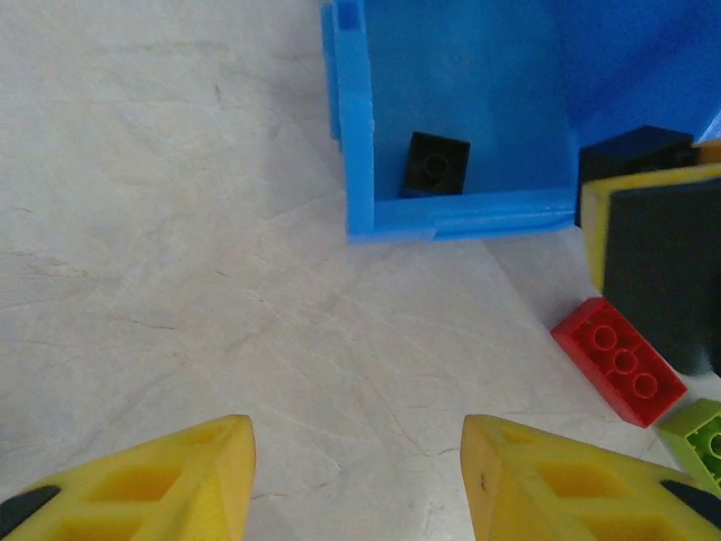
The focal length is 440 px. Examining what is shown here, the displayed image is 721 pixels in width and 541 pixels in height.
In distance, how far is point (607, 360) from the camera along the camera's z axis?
0.23 metres

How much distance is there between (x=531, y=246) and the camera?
25.8 cm

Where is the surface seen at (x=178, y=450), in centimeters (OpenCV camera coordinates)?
(-2.9, 3.0, 7.4)

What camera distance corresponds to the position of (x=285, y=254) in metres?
0.25

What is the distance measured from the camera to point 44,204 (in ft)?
0.82

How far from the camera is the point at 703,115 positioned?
0.18 metres

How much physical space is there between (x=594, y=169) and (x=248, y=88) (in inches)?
7.74

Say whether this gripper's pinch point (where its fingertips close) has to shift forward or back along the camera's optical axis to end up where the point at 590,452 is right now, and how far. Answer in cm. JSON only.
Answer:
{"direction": "back", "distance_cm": 2.1}

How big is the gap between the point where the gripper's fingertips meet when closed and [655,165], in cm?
13.9

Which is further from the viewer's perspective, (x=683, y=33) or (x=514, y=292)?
(x=514, y=292)

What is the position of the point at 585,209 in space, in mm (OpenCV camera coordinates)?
(79, -22, 150)

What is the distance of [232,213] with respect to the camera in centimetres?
25.4

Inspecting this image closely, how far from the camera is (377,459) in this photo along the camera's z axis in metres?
0.24

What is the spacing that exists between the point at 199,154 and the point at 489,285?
7.27 inches

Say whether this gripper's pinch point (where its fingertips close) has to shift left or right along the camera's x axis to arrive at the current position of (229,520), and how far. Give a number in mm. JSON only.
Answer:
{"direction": "left", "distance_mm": 22}

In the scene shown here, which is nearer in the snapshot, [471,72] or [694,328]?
[694,328]

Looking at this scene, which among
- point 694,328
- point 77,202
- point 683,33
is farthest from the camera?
point 77,202

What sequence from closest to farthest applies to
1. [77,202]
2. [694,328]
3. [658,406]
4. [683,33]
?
[694,328] < [683,33] < [658,406] < [77,202]

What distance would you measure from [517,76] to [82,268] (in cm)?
27.9

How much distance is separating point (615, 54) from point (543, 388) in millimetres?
184

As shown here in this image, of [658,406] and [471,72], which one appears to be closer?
[658,406]

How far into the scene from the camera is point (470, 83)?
10.41 inches

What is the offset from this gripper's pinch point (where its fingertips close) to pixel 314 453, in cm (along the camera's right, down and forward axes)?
(-2.2, 6.4, 14.9)

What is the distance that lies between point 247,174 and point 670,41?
0.22 m

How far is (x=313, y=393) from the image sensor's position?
0.804 feet

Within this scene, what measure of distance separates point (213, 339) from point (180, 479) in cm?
18.9

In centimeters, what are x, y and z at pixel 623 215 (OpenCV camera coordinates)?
(7.7, -1.6, 12.5)
